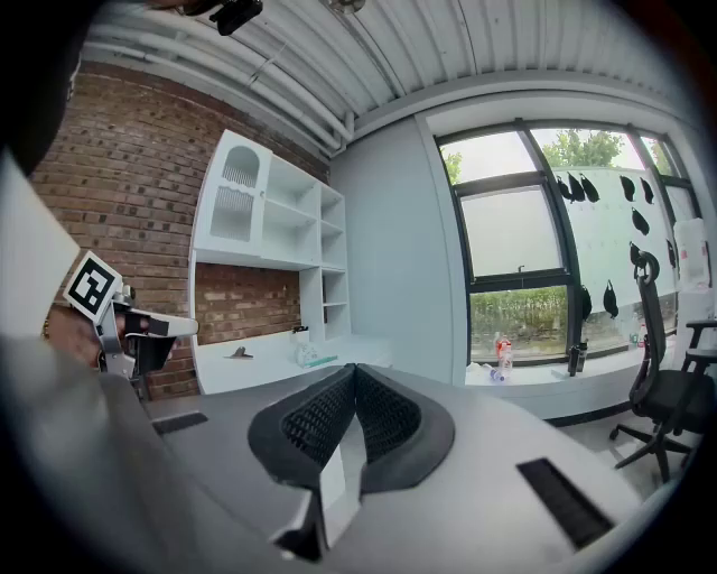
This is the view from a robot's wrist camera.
**Any idea how far the point at 297,287 is from the point at 409,202?
A. 1121 millimetres
B. 1958 millimetres**
A. 1121 millimetres

**Let me check the distance from the pouch located at 312,358 to the point at 435,266.
A. 218 millimetres
B. 358 millimetres
C. 970 millimetres
D. 589 millimetres**
C. 970 millimetres

**If I drew a straight line from the point at 475,167 to the point at 301,175, how long would it be?
A. 1023 millimetres
B. 1505 millimetres**
B. 1505 millimetres

**The pouch located at 312,358 and the point at 435,266: which is further from the camera?
A. the pouch located at 312,358
B. the point at 435,266**
B. the point at 435,266

**Distance between the point at 418,197 and the point at 449,324 please
A. 1482 millimetres
B. 974 millimetres**
B. 974 millimetres

**Determine whether the point at 297,287 or the point at 449,324 is closer to the camera.
A. the point at 297,287
B. the point at 449,324**
B. the point at 449,324

**What's the distance from my viewpoint to the point at 301,175?
A. 1040 millimetres
B. 5312 millimetres
C. 1791 millimetres
D. 3085 millimetres**
A. 1040 millimetres

**Let me know the depth of the point at 475,167.
A. 299 millimetres
B. 1179 millimetres
C. 746 millimetres
D. 472 millimetres**
B. 1179 millimetres

